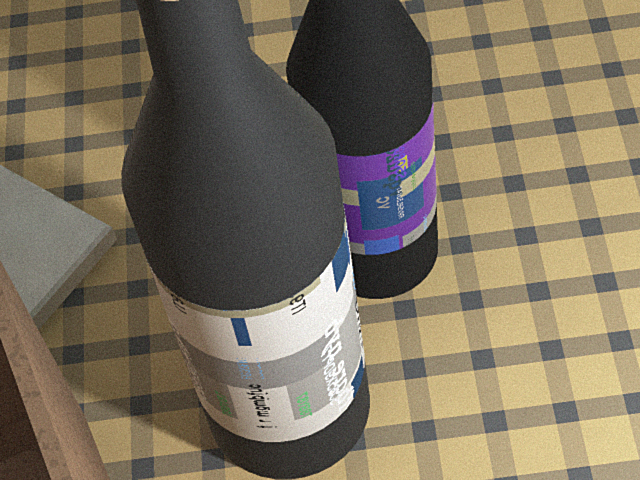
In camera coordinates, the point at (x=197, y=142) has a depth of 424 mm.
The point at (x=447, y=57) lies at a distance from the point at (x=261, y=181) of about 317 mm.
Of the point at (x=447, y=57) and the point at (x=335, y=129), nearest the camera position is the point at (x=335, y=129).
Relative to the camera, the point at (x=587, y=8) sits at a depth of 739 mm.
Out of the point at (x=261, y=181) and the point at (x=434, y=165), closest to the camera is the point at (x=261, y=181).
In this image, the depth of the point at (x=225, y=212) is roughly 438 mm.
